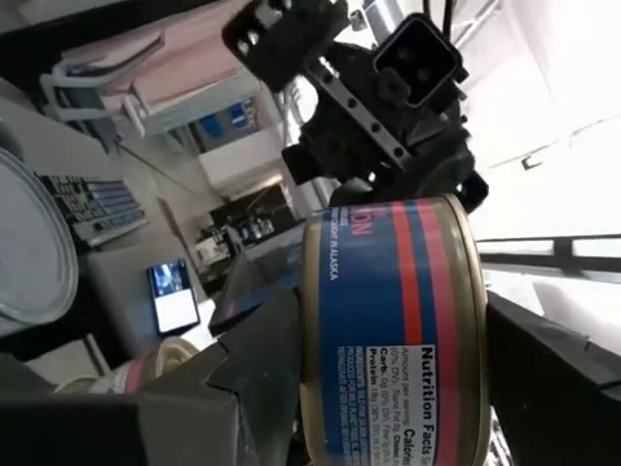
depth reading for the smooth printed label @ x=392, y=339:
4.0 inches
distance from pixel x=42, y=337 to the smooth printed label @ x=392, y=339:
28.4 inches
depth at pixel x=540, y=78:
102.1 inches
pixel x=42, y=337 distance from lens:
26.4 inches
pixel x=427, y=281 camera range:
4.0 inches
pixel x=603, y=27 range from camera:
82.5 inches
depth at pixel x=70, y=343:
26.7 inches
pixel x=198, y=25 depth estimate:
109.4 inches
